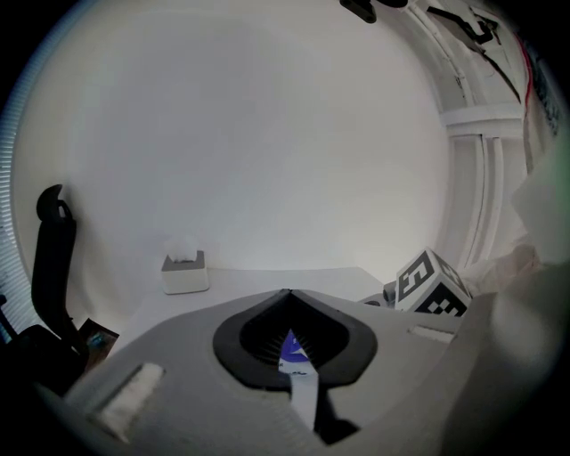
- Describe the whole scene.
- A fisheye camera looks past a grey gripper with a black opening towards a white table against a pale wall. A tissue box and a cube with black-and-white marker patterns sit on or near the table. A black chair stands on the left, close to what look like window blinds.
- What's the depth of the spot at pixel x=344, y=267 in this frame? A rough figure will do. Reply in plain English.
- 55 cm or so.
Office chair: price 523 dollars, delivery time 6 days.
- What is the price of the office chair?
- The office chair costs 523 dollars.
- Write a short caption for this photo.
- A wide-angle gripper view looks across a white table towards a plain pale wall.
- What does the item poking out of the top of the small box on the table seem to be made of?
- Thin tissue paper
- Is the spot at pixel x=230, y=273 or the white box near x=185, y=272 the nearer one? Reply in plain English.
- Pretty sure it's the white box near x=185, y=272.
- Please give distance of the spot at pixel x=344, y=267 from the white box near x=185, y=272. A rough figure will do. Reply in plain English.
- 58 cm or so.
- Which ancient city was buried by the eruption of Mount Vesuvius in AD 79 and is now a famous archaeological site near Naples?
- The city was Pompeii.
